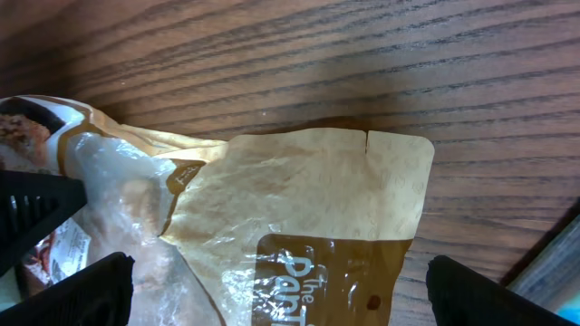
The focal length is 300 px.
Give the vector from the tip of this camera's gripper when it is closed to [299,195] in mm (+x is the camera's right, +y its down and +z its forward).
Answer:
(5, -21, 28)

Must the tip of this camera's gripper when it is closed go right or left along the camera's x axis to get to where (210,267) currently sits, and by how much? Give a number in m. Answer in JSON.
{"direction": "left", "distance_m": 0.033}

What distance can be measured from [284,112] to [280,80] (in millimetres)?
15

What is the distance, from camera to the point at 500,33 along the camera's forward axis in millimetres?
112

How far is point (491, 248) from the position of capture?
0.422 ft

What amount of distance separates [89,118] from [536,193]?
0.209 metres

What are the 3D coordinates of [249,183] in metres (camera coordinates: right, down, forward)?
(-0.016, 0.009, 0.127)

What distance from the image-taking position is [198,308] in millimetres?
138

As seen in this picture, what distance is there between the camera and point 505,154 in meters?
0.120

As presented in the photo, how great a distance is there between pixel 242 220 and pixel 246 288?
2.9 cm

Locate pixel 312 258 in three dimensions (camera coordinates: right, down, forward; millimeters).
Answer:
(10, 40, 121)

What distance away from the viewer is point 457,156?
0.125 meters

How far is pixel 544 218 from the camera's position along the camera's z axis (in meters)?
0.121

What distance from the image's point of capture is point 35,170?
0.156 metres

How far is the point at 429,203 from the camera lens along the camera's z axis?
0.132 metres

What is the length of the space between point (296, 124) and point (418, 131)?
5.4cm

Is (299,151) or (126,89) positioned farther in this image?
(126,89)

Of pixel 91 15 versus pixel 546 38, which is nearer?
pixel 546 38

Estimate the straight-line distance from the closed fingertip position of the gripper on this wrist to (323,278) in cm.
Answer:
3.4

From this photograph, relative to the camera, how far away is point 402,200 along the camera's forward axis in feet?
0.411

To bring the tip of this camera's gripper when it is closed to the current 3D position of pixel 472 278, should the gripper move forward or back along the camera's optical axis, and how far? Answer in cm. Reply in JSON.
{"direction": "back", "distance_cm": 1.9}

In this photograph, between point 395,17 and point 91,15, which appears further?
point 91,15

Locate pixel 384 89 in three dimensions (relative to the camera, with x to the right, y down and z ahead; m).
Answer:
(0.042, -0.031, 0.127)

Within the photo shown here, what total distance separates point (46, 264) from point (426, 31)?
9.37 inches

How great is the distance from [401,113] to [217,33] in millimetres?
94
